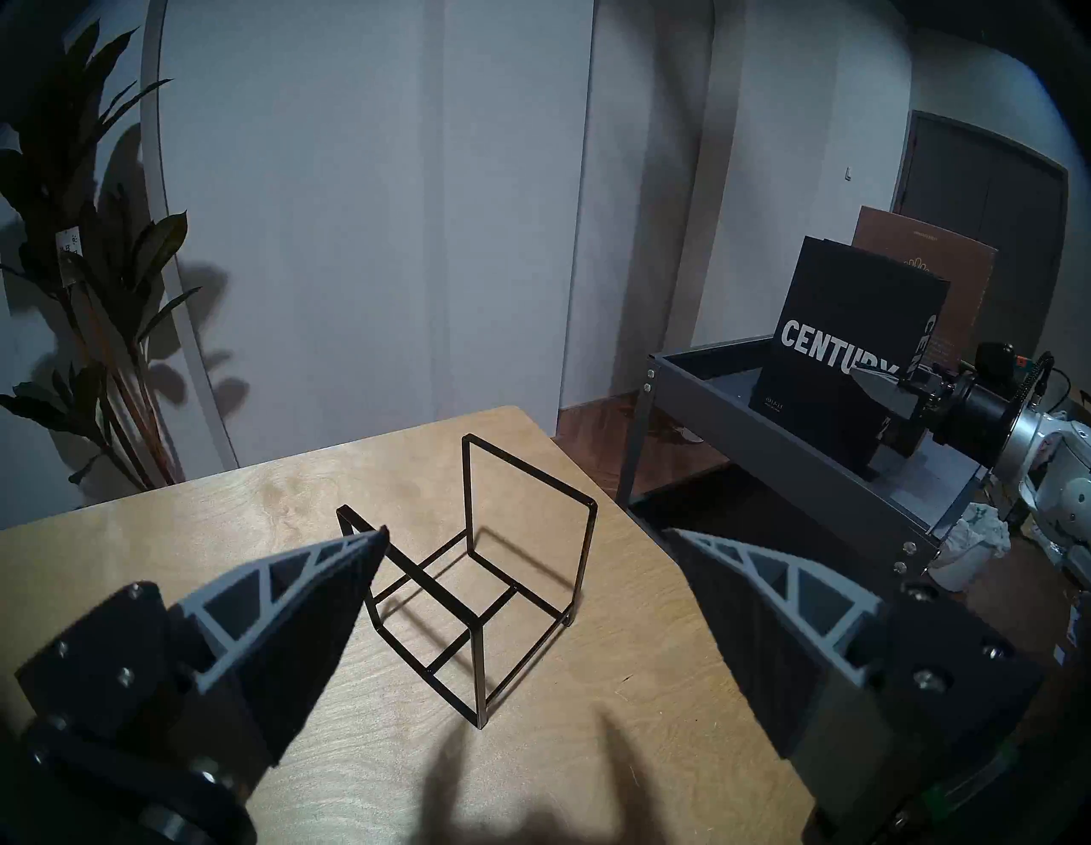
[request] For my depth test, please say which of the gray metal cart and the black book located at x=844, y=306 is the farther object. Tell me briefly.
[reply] My answer is the black book.
